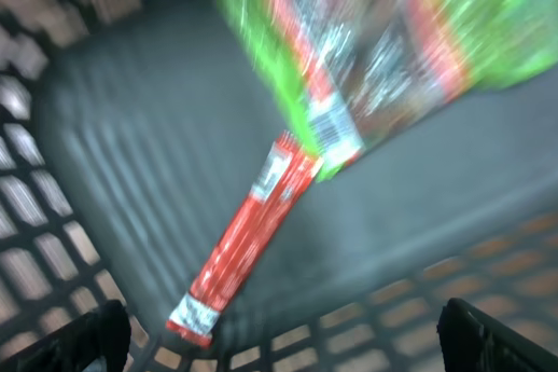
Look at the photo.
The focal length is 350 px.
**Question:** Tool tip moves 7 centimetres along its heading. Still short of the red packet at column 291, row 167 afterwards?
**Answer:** Yes.

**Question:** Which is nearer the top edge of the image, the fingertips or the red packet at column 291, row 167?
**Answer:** The red packet at column 291, row 167.

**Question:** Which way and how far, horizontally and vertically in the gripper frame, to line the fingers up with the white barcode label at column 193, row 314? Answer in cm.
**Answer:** 6.3 centimetres left; 10.5 centimetres down.

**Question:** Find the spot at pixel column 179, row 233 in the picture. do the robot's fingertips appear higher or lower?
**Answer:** Lower.

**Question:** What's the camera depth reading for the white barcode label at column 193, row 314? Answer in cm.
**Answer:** 23.7 centimetres.

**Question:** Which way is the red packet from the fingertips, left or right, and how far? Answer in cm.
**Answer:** 0.4 centimetres right.

